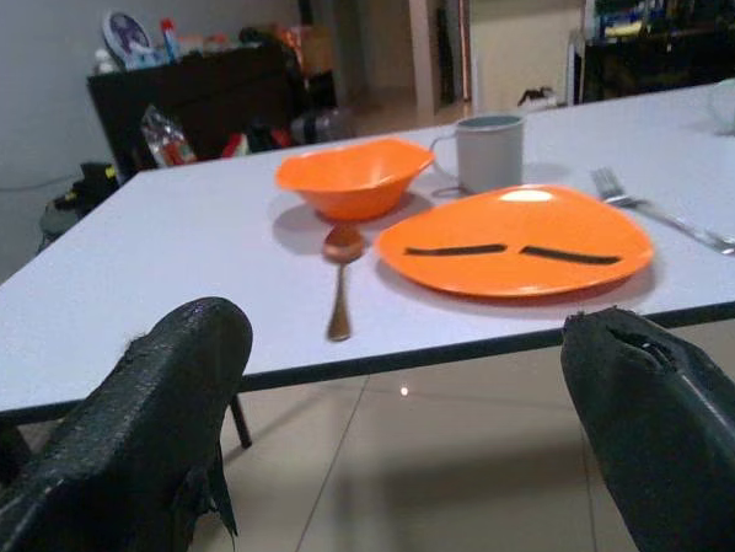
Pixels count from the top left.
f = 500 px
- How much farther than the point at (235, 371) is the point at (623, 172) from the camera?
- 49.2 cm behind.
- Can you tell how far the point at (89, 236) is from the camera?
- Maybe 65.4 cm.
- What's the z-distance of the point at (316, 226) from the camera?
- Its depth is about 55.7 cm.
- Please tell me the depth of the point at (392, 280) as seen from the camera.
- The point at (392, 280) sits about 42.5 cm away.
